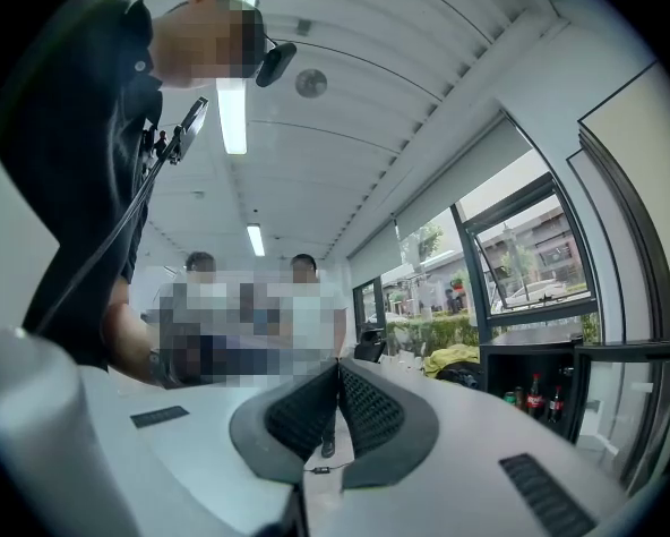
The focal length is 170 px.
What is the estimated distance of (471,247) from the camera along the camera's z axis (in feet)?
4.027

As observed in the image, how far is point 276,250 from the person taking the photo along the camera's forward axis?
3.825 metres

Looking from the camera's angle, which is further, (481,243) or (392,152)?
(392,152)

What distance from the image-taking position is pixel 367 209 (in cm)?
243.4

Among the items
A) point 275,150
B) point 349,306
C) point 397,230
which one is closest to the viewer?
point 275,150

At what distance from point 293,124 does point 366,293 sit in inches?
112.23

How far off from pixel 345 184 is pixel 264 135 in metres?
1.133

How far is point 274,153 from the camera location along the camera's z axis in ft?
5.194

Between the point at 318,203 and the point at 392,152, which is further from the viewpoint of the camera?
the point at 318,203

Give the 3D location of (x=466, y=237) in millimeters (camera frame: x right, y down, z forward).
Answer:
(1141, -278, 1256)

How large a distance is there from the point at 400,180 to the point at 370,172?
16.03 inches

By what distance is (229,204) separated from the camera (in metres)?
2.088

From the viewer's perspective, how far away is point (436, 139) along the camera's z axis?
120.1cm

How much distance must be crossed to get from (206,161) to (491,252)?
292.2 cm

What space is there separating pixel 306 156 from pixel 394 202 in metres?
1.196

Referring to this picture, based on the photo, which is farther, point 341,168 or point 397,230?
point 397,230

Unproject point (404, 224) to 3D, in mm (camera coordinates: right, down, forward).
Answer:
(876, -554, 2039)

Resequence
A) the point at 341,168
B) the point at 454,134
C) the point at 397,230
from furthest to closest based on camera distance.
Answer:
the point at 397,230, the point at 341,168, the point at 454,134

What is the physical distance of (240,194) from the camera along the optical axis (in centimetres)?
208.6

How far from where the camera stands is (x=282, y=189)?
6.973 feet

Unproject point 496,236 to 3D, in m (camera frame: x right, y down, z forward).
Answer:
(1.369, -0.286, 1.119)

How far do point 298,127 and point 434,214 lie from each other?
5.195ft

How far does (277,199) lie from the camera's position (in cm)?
230.4
